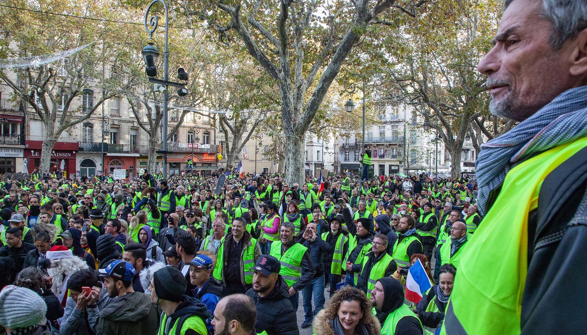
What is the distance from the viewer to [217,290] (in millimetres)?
4758

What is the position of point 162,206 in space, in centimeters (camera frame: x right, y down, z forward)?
(-383, 114, 1188)

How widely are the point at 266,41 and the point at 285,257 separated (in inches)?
485

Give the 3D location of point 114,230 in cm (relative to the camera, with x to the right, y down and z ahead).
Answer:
(-296, 104, 672)

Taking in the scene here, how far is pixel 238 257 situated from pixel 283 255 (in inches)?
29.3

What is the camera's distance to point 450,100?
86.7 ft

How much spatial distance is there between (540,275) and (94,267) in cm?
626

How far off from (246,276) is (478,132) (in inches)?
1218

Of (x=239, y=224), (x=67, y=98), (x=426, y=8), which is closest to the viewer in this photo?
(x=239, y=224)

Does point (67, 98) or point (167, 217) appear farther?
point (67, 98)

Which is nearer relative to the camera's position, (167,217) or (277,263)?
(277,263)

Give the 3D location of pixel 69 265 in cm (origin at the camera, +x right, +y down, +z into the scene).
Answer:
(-268, 117, 489)

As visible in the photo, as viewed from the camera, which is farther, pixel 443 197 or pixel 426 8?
pixel 443 197

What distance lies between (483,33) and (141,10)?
1498cm

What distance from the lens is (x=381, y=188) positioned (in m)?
19.1

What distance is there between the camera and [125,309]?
3.67 meters

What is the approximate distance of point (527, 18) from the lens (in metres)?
1.07

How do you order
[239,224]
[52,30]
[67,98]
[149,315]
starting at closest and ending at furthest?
[149,315] < [239,224] < [52,30] < [67,98]

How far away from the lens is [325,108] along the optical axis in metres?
33.8

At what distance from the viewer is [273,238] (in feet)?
29.0

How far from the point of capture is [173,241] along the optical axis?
763 centimetres

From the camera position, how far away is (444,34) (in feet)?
56.6

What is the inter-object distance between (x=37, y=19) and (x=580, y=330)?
3006 cm
